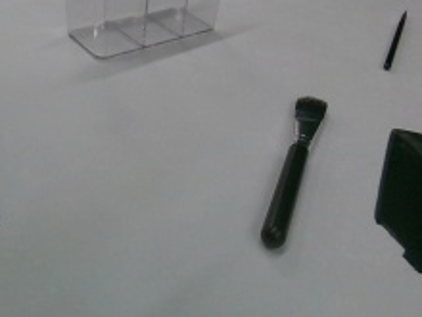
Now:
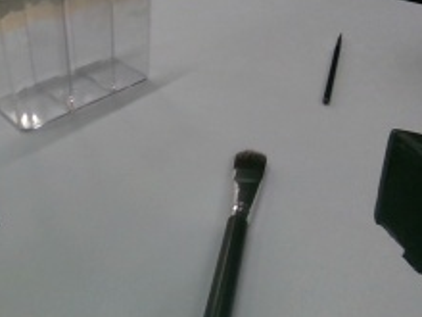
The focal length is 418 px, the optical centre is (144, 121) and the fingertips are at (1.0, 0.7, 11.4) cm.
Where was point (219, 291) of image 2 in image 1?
[281, 198]
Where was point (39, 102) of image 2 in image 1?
[113, 36]
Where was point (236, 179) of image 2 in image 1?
[298, 118]
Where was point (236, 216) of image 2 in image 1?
[298, 144]
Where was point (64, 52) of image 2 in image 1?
out of view
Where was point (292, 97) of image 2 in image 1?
[354, 60]
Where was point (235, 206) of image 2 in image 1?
[297, 137]
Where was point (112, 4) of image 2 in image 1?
out of view
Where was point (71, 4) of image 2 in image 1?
out of view
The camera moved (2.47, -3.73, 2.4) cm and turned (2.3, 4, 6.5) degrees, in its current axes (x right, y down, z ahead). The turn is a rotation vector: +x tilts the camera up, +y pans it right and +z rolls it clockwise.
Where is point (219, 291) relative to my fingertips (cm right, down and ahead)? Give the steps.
Same point in image 1: (281, 198)
Lens distortion: small
Corrected for the turn = (281, 198) rotated by (-2.3, -4, -6.5) degrees = (259, 199)
Disparity in y = 199 - 291 = -92 px
Pixels from centre = 199 - 121 = 78 px
Depth = (focal length * move down - pixels from centre * move ahead) / disparity = (418 * (-3.73) - 78 * 2.4) / (-92) = (-1559.14 - 187.2) / (-92) = -1746.34 / (-92) = 19.0 cm
Right of the camera = (x - centre x) * depth / focal length = (219 - 144) * 19.0 / 418 = 3.4 cm
Down from the camera = (y - centre y) * depth / focal length = (291 - 121) * 19.0 / 418 = 7.7 cm
Offset = (right, down, depth) - fingertips = (3.4, 7.7, 19.0) - (1.0, 0.7, 11.4) = (2.4, 7.0, 7.6) cm
If I closed now, would that point be between the fingertips? no
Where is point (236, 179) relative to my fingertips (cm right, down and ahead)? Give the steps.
Same point in image 1: (298, 118)
Lens distortion: small
Corrected for the turn = (298, 118) rotated by (-2.3, -4, -6.5) degrees = (265, 119)
Disparity in y = 119 - 179 = -60 px
Pixels from centre = 119 - 121 = -2 px
Depth = (focal length * move down - pixels from centre * move ahead) / disparity = (418 * (-3.73) - (-2) * 2.4) / (-60) = (-1559.14 - (-4.8)) / (-60) = -1554.34 / (-60) = 25.9 cm
Right of the camera = (x - centre x) * depth / focal length = (236 - 144) * 25.9 / 418 = 5.7 cm
Down from the camera = (y - centre y) * depth / focal length = (179 - 121) * 25.9 / 418 = 3.6 cm
Offset = (right, down, depth) - fingertips = (5.7, 3.6, 25.9) - (1.0, 0.7, 11.4) = (4.7, 2.9, 14.5) cm
If I closed now, would that point be between the fingertips? no
